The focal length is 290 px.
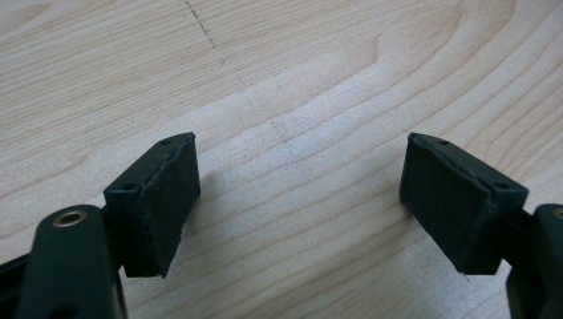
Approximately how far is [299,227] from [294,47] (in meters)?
0.086

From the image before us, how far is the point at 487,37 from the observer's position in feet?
0.481

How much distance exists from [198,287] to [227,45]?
0.106m

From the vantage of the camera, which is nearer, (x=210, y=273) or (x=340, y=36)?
(x=210, y=273)

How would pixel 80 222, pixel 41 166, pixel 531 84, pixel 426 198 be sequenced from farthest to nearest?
pixel 531 84, pixel 41 166, pixel 426 198, pixel 80 222

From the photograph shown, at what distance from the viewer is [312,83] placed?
0.431 ft

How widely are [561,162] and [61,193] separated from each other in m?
0.202

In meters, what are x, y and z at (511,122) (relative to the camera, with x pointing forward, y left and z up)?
(0.128, -0.104, 0.016)

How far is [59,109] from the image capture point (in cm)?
12.0

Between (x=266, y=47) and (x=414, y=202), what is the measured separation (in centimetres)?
9.6

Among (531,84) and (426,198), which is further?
(531,84)

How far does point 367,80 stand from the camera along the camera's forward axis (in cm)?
13.3

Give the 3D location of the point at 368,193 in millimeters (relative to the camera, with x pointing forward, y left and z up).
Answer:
(114, -35, -14)

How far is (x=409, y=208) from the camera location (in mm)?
106

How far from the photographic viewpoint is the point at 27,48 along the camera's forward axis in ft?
0.436

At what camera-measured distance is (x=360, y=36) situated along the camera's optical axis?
144 millimetres

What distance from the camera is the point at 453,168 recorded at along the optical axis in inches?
3.01

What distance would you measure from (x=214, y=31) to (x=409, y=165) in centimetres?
11.0

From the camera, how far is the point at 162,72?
0.426 feet

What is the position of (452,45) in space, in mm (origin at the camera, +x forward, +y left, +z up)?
(144, -87, 57)

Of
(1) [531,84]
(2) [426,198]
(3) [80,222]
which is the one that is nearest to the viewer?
(3) [80,222]

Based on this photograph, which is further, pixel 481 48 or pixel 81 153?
pixel 481 48

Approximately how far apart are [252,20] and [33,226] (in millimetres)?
128
